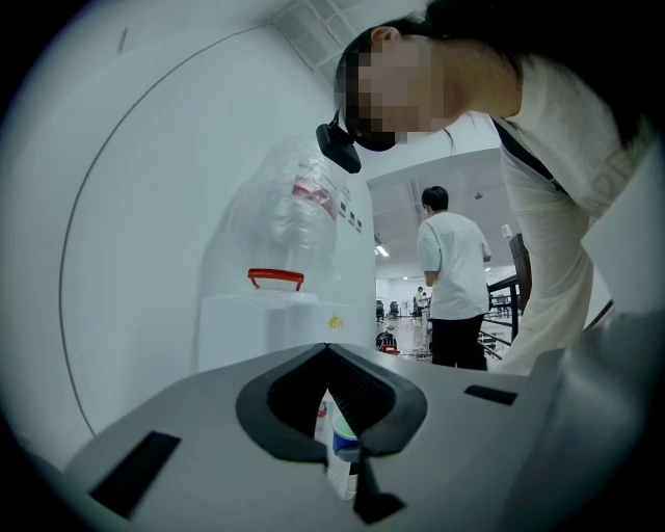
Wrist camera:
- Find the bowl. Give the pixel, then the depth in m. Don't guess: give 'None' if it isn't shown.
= None
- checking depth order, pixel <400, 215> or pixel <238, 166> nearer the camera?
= pixel <238, 166>
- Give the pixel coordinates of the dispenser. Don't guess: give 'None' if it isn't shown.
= <282, 322>
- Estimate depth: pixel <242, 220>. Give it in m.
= 0.320
